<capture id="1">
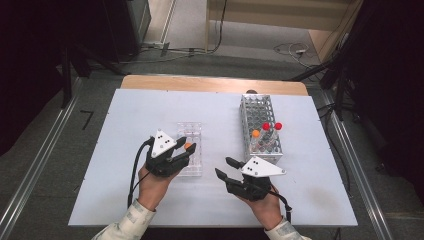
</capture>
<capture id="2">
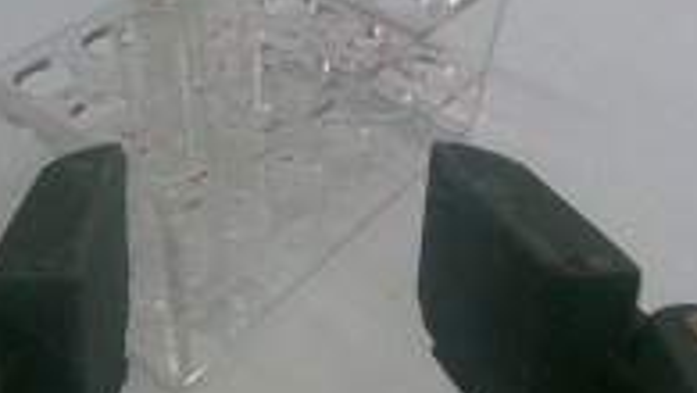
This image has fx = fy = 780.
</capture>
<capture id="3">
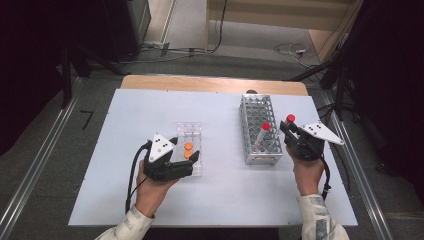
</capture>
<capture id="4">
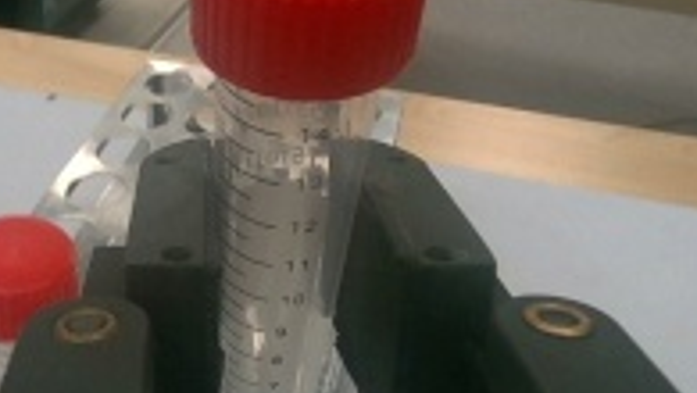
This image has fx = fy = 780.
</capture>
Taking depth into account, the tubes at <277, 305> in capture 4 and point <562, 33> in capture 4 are 226 centimetres apart.
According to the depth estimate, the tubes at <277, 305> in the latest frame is 8 centimetres from the camera.
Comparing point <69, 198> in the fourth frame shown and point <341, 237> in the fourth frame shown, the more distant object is point <69, 198> in the fourth frame shown.
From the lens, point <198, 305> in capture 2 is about 20 centimetres away.
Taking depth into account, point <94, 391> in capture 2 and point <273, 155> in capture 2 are 12 centimetres apart.
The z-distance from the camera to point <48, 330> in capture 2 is 7 centimetres.
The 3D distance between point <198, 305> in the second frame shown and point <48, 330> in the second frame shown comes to 13 centimetres.
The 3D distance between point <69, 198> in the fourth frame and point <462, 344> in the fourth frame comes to 18 centimetres.
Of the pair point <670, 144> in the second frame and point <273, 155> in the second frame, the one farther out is point <670, 144> in the second frame.
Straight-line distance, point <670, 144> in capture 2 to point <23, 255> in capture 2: 28 centimetres.
